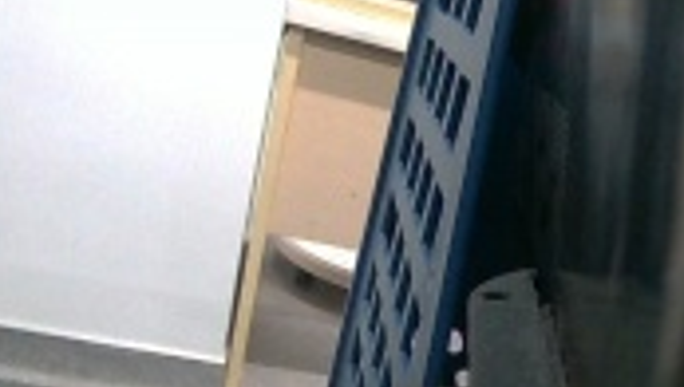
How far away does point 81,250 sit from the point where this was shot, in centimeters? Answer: 147.7 centimeters
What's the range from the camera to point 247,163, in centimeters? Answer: 143.8 centimeters
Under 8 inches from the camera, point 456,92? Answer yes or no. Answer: yes
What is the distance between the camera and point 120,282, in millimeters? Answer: 1498 millimeters
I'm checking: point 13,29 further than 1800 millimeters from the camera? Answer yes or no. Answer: no
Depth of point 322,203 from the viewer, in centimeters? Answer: 150.0 centimeters
